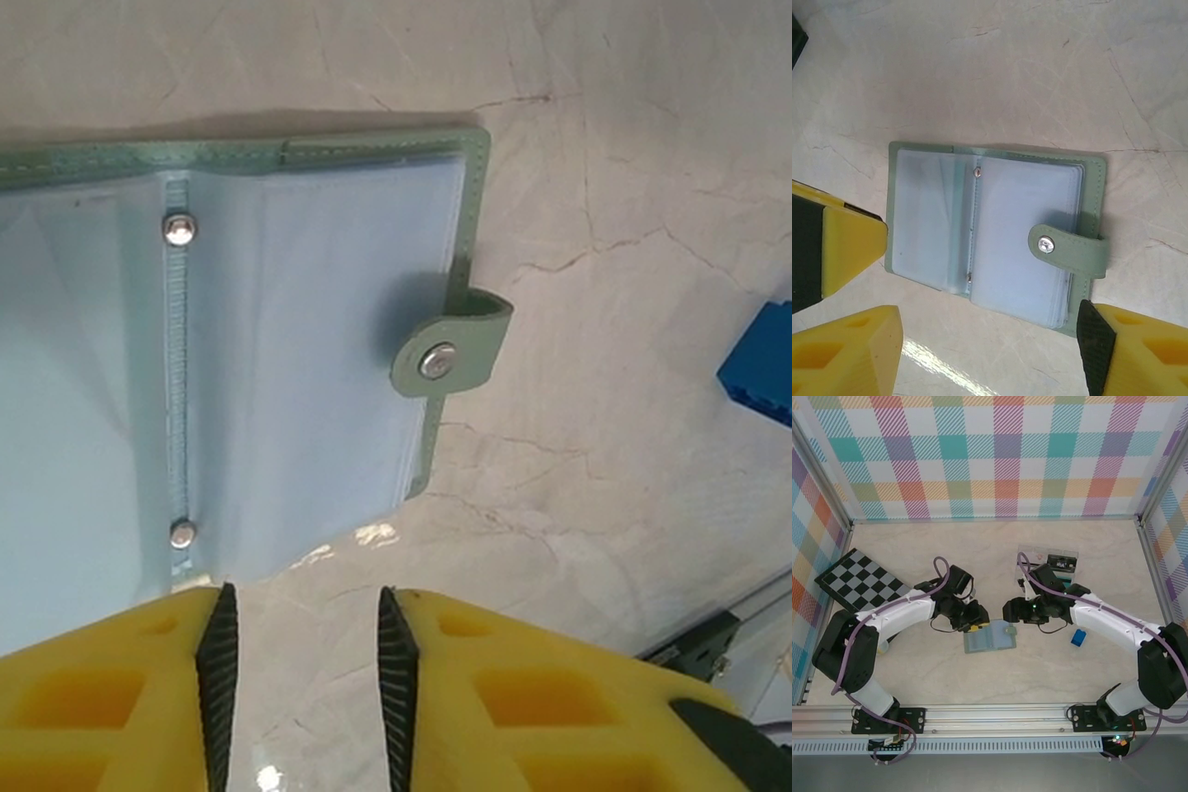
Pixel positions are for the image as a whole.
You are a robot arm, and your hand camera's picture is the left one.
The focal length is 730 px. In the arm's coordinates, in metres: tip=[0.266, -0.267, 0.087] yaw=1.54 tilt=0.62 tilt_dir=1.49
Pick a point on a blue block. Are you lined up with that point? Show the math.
Blue block: at (787, 366)
Where the gripper would land, going straight down: (119, 419)
Error right in the picture ≈ 0.268 m
Error up in the picture ≈ -0.068 m, after correcting for the viewing angle (in raw pixels, the point is above the landing spot)
Picture right, in the arm's axes = (cos(yaw), sin(yaw)) = (cos(1.54), sin(1.54)) = (0.031, 1.000)
Picture up, in the arm's axes = (-sin(yaw), cos(yaw)) = (-1.000, 0.031)
Move = error right × picture right + error up × picture up = 0.268 × (0.031, 1.000) + (-0.068) × (-1.000, 0.031) = (0.076, 0.266) m
Goal = tip + move = (0.266, -0.267) + (0.076, 0.266) = (0.342, -0.001) m
Length of the move = √(0.076² + 0.266²) = 0.277 m
Lined up (within 0.02 m)? 0.277 ≥ 0.02, so no
